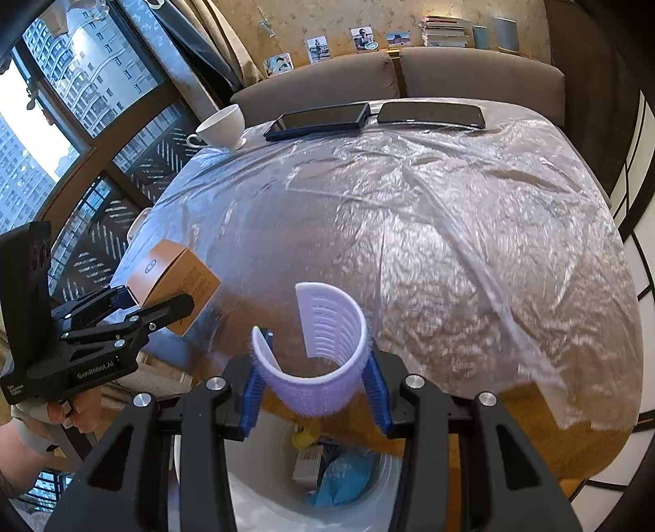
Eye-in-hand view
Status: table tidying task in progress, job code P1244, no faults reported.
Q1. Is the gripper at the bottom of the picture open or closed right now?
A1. It's partly open, with its blue-lined jaws on either side of a lilac plastic item.

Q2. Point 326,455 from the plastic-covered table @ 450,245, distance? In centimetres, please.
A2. 38.0 cm

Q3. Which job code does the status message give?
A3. P1244

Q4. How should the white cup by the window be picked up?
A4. Lift it gently by its handle and keep it upright in case there's something in it.

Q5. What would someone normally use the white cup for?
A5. It's normally used for drinking hot drinks such as coffee or tea.

